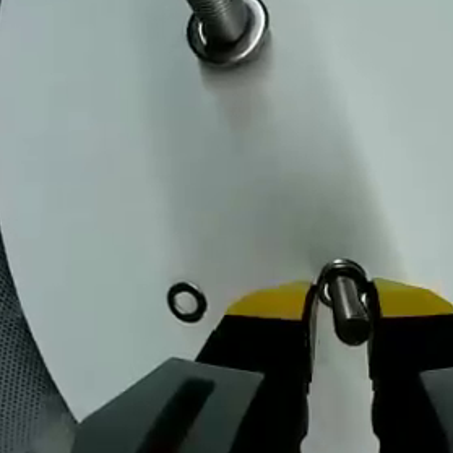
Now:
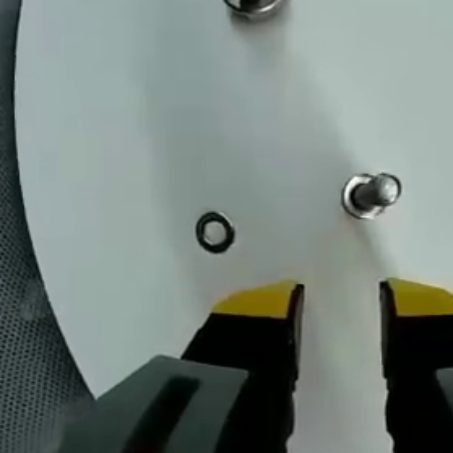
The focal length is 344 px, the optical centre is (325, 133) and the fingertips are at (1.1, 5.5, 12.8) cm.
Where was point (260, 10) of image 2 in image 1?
[231, 59]
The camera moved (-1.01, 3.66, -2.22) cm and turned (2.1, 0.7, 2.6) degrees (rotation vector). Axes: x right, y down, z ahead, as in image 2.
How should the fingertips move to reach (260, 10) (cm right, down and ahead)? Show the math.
Match in image 1: (231, 59)
Lens distortion: too large to triangulate
Estimated depth ≈ 16.1 cm
Right of the camera ≈ -3.2 cm
Down from the camera ≈ -6.1 cm
From the fingertips = (right, down, depth) − fingertips = (-3.2, -6.1, 16.1) − (1.1, 5.5, 12.8) = (-4.3, -11.6, 3.3) cm
Would closing now pinch that exact spot? no
